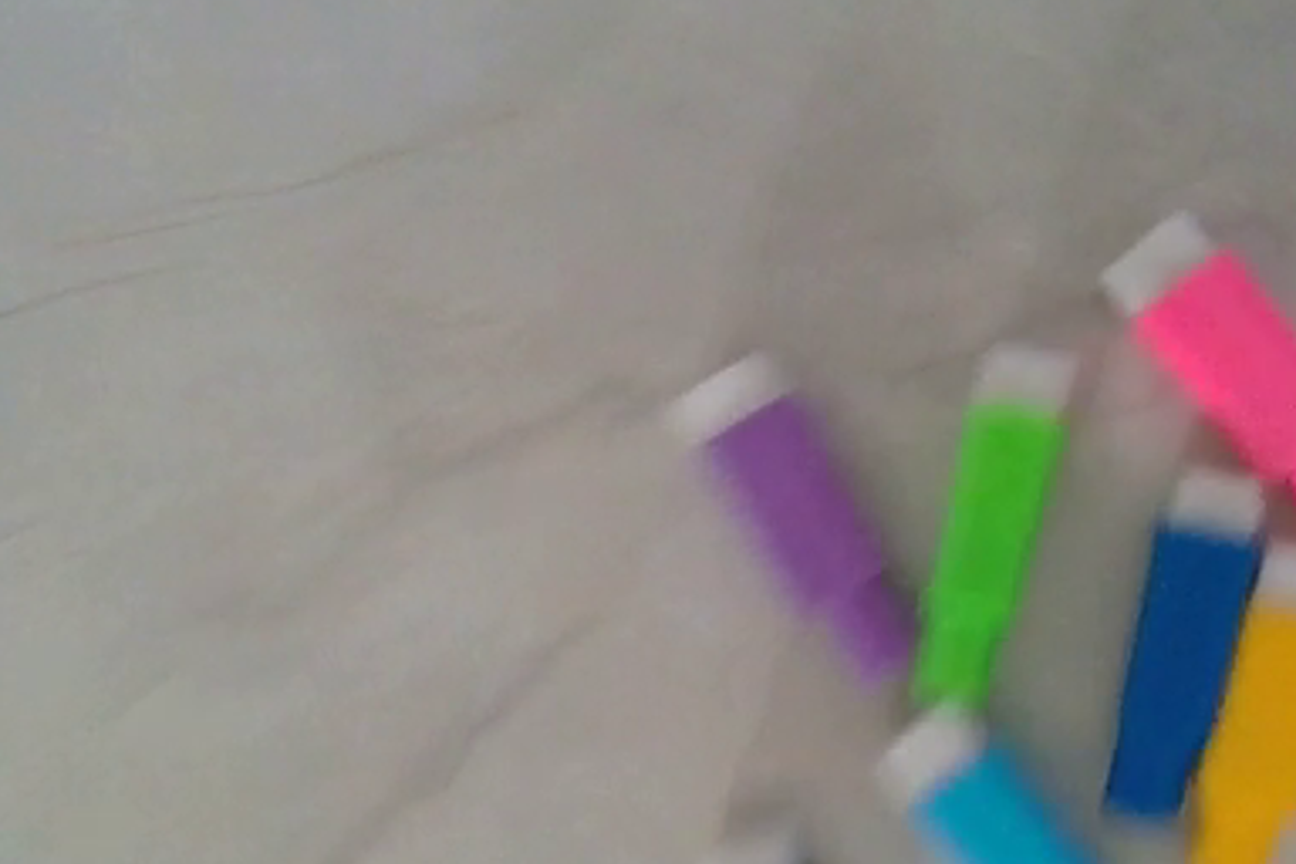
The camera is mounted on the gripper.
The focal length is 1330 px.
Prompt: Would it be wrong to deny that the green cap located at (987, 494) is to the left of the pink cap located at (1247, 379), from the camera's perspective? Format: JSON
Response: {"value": "yes"}

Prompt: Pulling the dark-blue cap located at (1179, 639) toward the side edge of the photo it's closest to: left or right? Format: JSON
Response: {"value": "right"}

